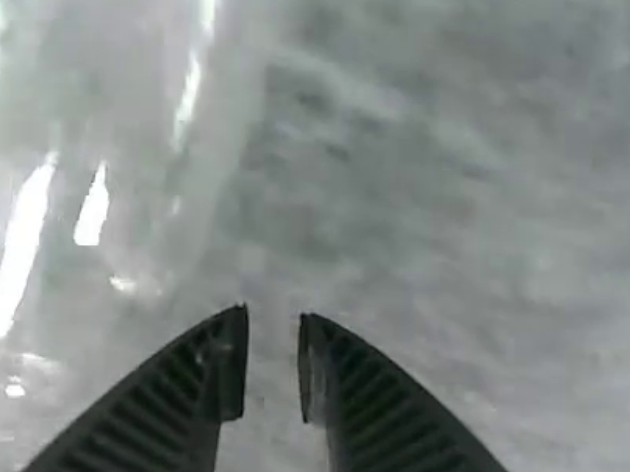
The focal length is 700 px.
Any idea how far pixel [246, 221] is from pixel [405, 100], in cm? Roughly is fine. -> roughly 4 centimeters
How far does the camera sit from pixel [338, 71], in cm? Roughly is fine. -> It's about 13 centimeters away.
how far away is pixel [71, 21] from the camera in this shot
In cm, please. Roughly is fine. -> It's roughly 12 centimeters from the lens.
